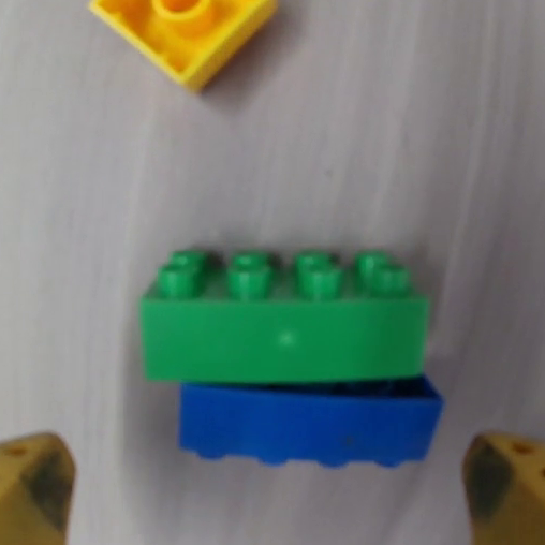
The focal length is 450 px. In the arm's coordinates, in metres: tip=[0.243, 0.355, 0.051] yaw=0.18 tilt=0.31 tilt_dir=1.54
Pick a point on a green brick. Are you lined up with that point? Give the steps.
Green brick: at (283, 330)
Going straight down, the gripper lands at: (282, 444)
Gap right in the picture: about 0.000 m
Gap up in the picture: about 0.029 m
Picture right, in the arm's axes = (cos(yaw), sin(yaw)) = (cos(0.18), sin(0.18)) = (0.984, 0.179)
Picture up, in the arm's axes = (-sin(yaw), cos(yaw)) = (-0.179, 0.984)
Move = gap right * picture right + gap up * picture up = 0.000 * (0.984, 0.179) + 0.029 * (-0.179, 0.984) = (-0.005, 0.029) m
Goal = tip + move = (0.243, 0.355) + (-0.005, 0.029) = (0.238, 0.384) m
Length of the move = sqrt((-0.005)^2 + 0.029^2) = 0.029 m
Lined up (within 0.02 m)? 0.029 >= 0.02, so no
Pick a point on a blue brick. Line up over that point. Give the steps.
Blue brick: at (310, 423)
Going straight down, the gripper lands at: (282, 444)
Gap right in the picture: about 0.006 m
Gap up in the picture: about 0.006 m
Picture right, in the arm's axes = (cos(yaw), sin(yaw)) = (cos(0.18), sin(0.18)) = (0.984, 0.179)
Picture up, in the arm's axes = (-sin(yaw), cos(yaw)) = (-0.179, 0.984)
Move = gap right * picture right + gap up * picture up = 0.006 * (0.984, 0.179) + 0.006 * (-0.179, 0.984) = (0.005, 0.007) m
Goal = tip + move = (0.243, 0.355) + (0.005, 0.007) = (0.248, 0.362) m
Length of the move = sqrt(0.005^2 + 0.007^2) = 0.009 m
Lined up already (within 0.02 m)? 0.009 < 0.02, so yes
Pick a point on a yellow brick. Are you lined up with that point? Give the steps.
Yellow brick: at (185, 0)
Going straight down, the gripper lands at: (282, 444)
Gap right in the picture: about -0.022 m
Gap up in the picture: about 0.106 m
Picture right, in the arm's axes = (cos(yaw), sin(yaw)) = (cos(0.18), sin(0.18)) = (0.984, 0.179)
Picture up, in the arm's axes = (-sin(yaw), cos(yaw)) = (-0.179, 0.984)
Move = gap right * picture right + gap up * picture up = -0.022 * (0.984, 0.179) + 0.106 * (-0.179, 0.984) = (-0.041, 0.100) m
Goal = tip + move = (0.243, 0.355) + (-0.041, 0.100) = (0.202, 0.455) m
Length of the move = sqrt((-0.041)^2 + 0.100^2) = 0.108 m
Lined up (within 0.02 m)? 0.108 >= 0.02, so no
